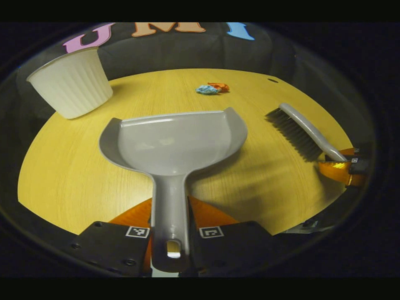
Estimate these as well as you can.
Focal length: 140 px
[INFO] greater camera distance (the dustpan at pixel (175,142), the spot at (117,159)): The dustpan at pixel (175,142).
[INFO] camera-to-spot at (250,129) distance: 248 mm.
[INFO] measured depth of the spot at (124,225): 64 mm.
